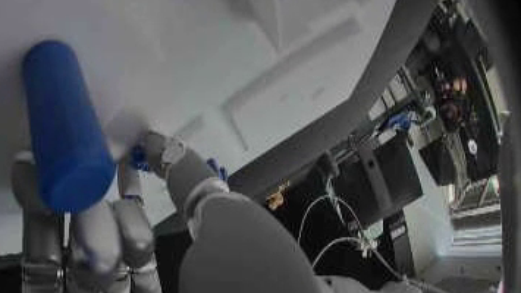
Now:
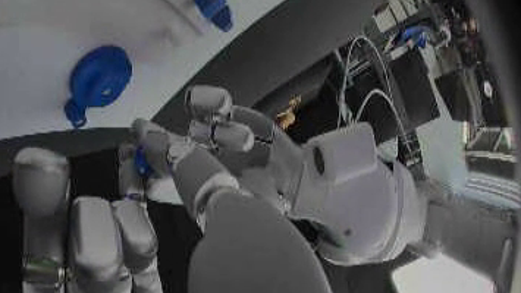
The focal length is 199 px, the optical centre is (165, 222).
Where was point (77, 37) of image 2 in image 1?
hidden
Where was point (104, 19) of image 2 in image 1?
[116, 188]
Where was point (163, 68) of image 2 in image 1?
[163, 204]
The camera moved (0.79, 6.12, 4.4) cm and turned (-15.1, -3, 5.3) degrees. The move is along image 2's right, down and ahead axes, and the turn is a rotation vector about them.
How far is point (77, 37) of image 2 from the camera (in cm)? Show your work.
Same point in image 1: hidden, so can't triangulate
Depth ≈ 12.0 cm
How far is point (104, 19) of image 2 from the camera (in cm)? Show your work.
Same point in image 1: (116, 188)
Lens distortion: too large to triangulate
Depth ≈ 11.9 cm
